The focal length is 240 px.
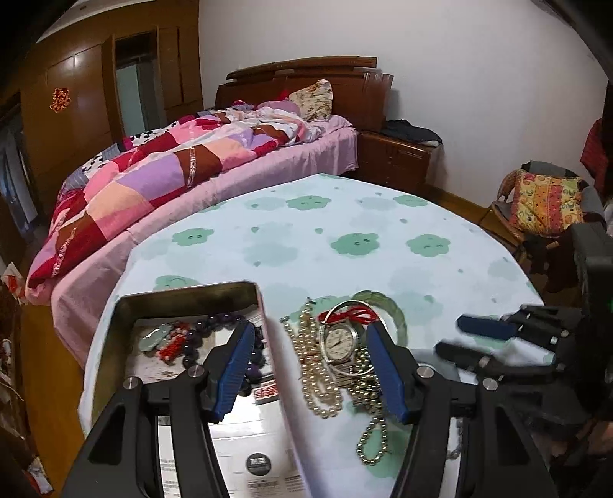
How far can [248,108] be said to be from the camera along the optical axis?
167.3cm

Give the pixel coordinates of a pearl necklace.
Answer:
(314, 367)

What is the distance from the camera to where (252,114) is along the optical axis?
1311 millimetres

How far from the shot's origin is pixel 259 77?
1774 millimetres

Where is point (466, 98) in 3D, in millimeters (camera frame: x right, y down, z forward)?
(1103, -1162, 1055)

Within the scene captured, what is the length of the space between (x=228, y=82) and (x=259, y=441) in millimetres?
3354

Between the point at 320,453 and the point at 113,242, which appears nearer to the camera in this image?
the point at 320,453

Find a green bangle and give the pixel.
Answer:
[387, 301]

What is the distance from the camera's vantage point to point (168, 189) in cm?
70.8

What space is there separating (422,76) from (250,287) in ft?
6.177

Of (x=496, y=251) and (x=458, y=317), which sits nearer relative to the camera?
(x=458, y=317)

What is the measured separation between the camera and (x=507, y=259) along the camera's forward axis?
0.265 m

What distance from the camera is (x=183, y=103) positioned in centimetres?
233.5

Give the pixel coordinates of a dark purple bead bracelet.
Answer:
(224, 320)

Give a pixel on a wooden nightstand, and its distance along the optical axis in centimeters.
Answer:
(398, 161), 135.5 centimeters

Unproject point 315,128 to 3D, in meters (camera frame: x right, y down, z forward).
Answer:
(0.041, -0.815, 1.256)

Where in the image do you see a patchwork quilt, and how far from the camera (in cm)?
(172, 172), 72.0 cm

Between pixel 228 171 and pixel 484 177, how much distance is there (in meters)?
1.726

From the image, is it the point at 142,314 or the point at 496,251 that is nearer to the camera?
the point at 142,314

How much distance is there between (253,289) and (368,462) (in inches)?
6.84

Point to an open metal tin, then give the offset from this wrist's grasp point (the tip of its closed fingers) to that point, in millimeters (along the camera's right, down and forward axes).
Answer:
(114, 329), offset (-177, 24, 24)

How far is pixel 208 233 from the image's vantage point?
1.047 feet

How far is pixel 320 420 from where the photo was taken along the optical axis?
15.3 centimetres
